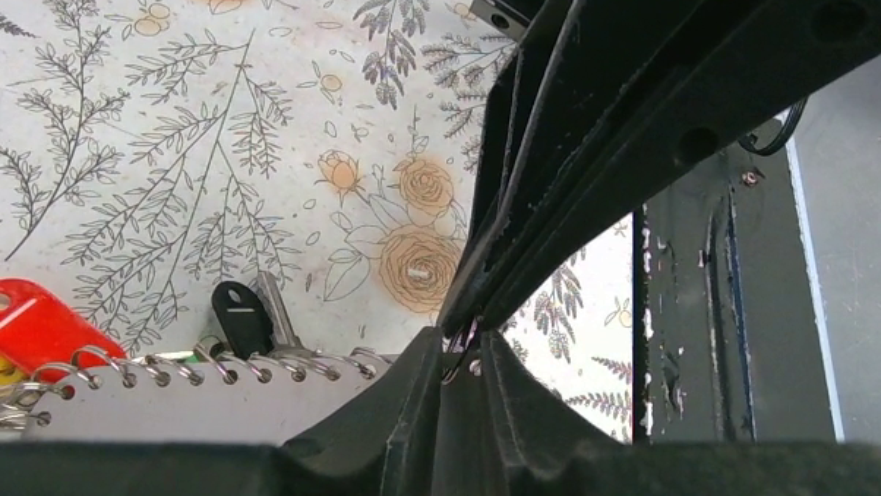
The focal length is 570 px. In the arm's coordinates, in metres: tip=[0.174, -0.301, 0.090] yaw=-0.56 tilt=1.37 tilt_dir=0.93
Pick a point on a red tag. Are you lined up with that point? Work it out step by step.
Red tag: at (40, 331)
Going straight down, the gripper lands at: (457, 337)
Offset right in the picture: about -0.107 m
Offset up in the picture: about 0.006 m
Picture right, in the arm's axes = (cos(yaw), sin(yaw)) = (cos(-0.56), sin(-0.56)) = (0.847, -0.531)
Picture up, in the arm's axes = (-sin(yaw), cos(yaw)) = (0.531, 0.847)
Move = offset right * picture right + offset up * picture up = -0.107 * (0.847, -0.531) + 0.006 * (0.531, 0.847) = (-0.087, 0.062) m
New position = tip + move = (0.174, -0.301) + (-0.087, 0.062) = (0.087, -0.239) m
Distance to move = sqrt((-0.087)^2 + 0.062^2) = 0.107 m
Lined up (within 0.02 m)? 0.107 >= 0.02, so no
